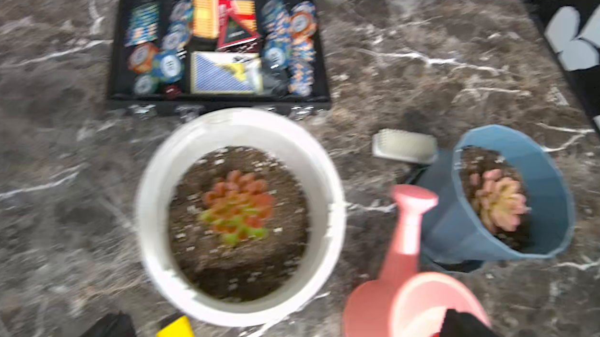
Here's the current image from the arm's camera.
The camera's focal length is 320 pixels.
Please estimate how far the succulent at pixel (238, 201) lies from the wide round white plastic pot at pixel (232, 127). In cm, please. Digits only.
6.4
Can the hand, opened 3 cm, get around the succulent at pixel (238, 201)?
No
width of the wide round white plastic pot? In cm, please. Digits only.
16.5
